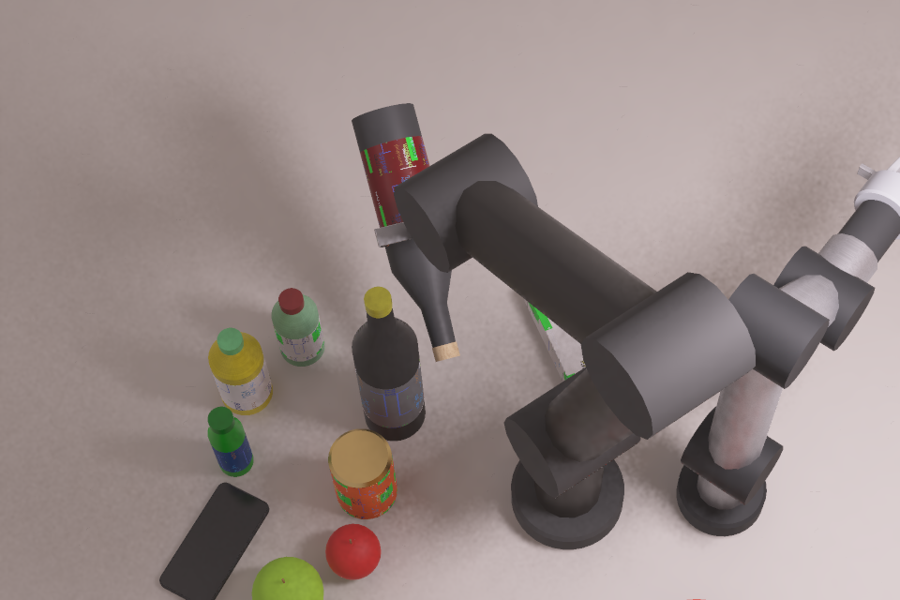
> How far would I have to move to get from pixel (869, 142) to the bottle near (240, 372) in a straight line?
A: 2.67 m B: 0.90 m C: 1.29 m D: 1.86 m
B
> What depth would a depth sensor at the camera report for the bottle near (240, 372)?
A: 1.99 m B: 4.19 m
A
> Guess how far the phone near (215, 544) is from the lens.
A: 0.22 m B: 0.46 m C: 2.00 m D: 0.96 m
C
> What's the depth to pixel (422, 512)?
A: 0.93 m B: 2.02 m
B
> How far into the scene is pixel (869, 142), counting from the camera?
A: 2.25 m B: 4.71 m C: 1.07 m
A
